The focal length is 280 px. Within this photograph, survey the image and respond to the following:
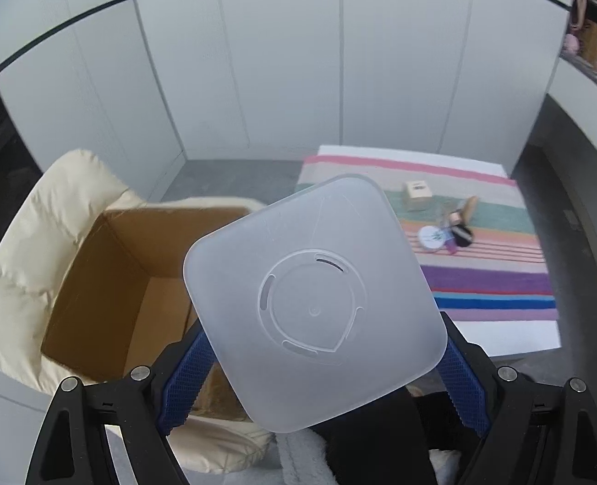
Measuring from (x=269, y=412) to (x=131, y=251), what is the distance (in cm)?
52.6

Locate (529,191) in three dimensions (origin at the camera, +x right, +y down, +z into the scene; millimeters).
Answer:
(1282, -290, 1168)

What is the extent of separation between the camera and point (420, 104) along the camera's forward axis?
0.994 metres

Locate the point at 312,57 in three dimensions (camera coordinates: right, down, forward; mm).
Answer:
(40, -726, 937)

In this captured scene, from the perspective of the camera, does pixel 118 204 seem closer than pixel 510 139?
Yes

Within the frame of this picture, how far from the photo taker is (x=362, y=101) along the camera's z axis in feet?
3.462

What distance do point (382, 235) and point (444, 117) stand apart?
1.208 meters

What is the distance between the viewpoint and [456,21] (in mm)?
653

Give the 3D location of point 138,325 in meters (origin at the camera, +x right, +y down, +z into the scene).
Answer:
(-0.343, 0.175, 0.510)

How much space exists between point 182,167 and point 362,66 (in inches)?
43.74

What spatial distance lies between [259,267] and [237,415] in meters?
0.338

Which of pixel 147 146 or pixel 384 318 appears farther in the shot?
pixel 147 146

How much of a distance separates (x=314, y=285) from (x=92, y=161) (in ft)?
2.102

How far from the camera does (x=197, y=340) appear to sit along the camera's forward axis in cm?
9.3

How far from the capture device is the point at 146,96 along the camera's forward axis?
1.073m

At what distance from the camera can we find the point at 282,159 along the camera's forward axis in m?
1.413

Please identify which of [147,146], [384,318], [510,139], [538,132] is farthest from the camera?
[538,132]

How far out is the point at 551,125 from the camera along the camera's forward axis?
4.083 ft

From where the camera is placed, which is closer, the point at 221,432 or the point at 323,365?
the point at 323,365

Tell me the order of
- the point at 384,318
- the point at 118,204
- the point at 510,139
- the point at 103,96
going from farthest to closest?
the point at 510,139 → the point at 103,96 → the point at 118,204 → the point at 384,318

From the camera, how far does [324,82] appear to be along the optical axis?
1019 mm

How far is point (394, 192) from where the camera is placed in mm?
611

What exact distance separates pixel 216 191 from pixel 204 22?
811 millimetres
